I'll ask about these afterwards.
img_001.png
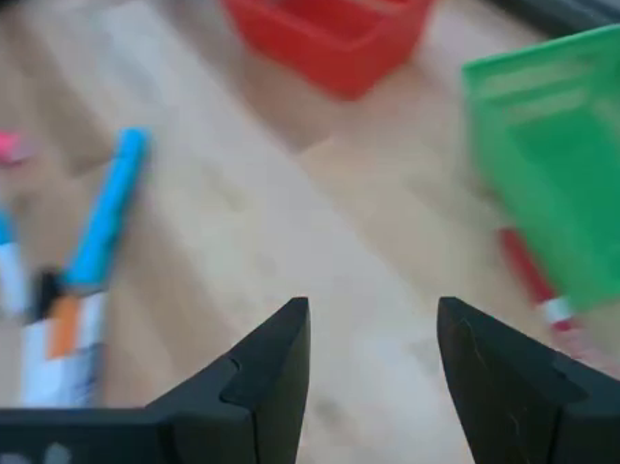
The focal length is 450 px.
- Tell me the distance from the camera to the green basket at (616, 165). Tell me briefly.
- Close to 268 mm.
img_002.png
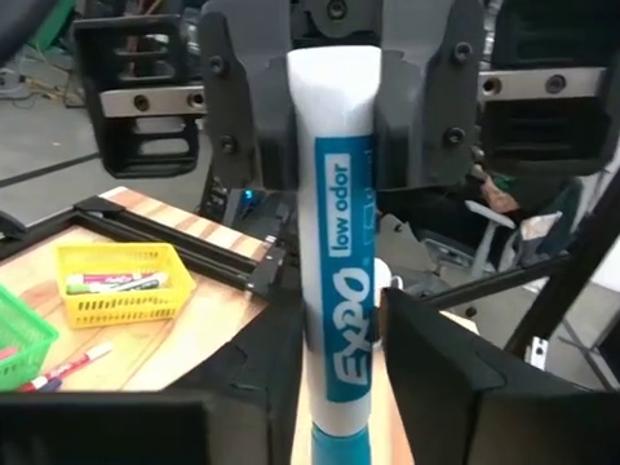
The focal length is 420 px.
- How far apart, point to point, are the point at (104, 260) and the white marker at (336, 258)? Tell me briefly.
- Roughly 548 mm in a straight line.
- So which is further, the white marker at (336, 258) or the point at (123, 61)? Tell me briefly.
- Probably the point at (123, 61).
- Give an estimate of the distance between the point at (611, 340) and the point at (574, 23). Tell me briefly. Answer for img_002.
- Approximately 3364 mm.
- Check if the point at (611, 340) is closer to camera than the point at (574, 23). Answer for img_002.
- No.
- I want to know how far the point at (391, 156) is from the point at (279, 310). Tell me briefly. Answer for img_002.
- Approximately 40 mm.
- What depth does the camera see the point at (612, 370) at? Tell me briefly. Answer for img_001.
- It's about 209 mm away.
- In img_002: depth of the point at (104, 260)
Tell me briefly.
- Approximately 562 mm.
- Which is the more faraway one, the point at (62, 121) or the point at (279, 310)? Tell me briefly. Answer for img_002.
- Farther: the point at (62, 121)
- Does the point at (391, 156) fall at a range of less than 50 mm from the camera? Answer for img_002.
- No.
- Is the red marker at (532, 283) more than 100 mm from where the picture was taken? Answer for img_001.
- Yes.
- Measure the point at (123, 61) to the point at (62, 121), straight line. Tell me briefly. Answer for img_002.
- Around 4101 mm.
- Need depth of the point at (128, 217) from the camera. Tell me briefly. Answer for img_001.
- Maybe 297 mm.
